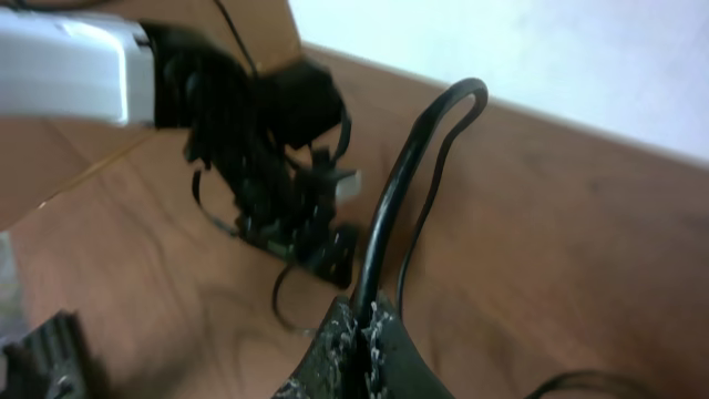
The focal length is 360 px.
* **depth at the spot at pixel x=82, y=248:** 64.7 cm
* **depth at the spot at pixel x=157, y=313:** 51.2 cm
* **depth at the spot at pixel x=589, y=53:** 48.3 cm
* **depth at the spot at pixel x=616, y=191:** 47.2 cm
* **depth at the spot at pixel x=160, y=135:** 85.3 cm
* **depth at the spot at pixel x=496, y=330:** 39.3 cm
